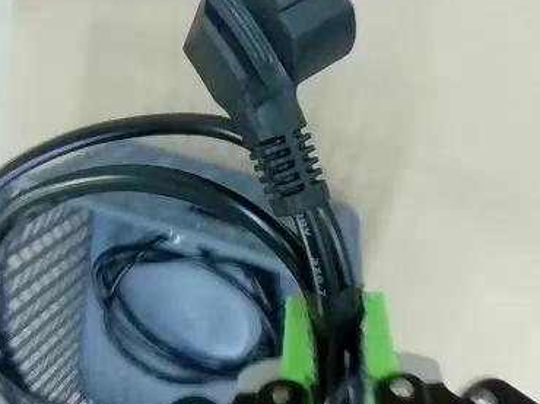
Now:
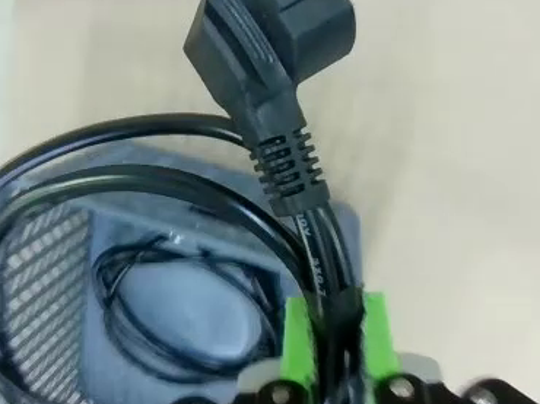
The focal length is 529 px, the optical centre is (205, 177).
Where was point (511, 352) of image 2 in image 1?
[480, 322]
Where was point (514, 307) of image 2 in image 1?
[476, 279]
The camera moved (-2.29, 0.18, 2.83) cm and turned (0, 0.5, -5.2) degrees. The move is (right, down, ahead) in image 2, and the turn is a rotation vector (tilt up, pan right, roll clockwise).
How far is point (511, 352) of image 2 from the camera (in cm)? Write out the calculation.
Same point in image 1: (480, 322)
Lens distortion: too large to triangulate
Depth ≈ 27.9 cm
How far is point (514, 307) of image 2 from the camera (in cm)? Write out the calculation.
Same point in image 1: (476, 279)
Lens distortion: too large to triangulate
Depth ≈ 27.2 cm
